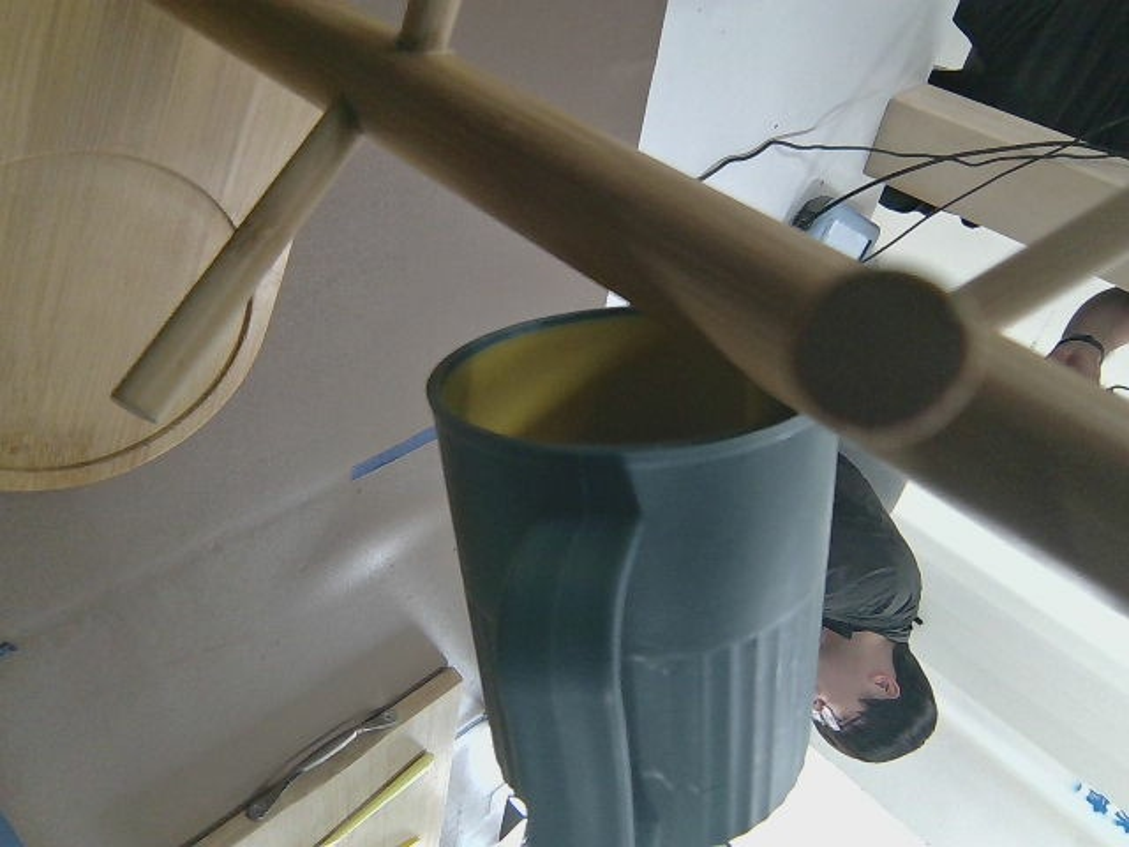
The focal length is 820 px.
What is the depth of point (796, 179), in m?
0.882
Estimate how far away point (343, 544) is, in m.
0.467
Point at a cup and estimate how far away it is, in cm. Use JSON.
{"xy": [641, 502], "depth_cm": 13.1}
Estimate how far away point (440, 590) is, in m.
0.581
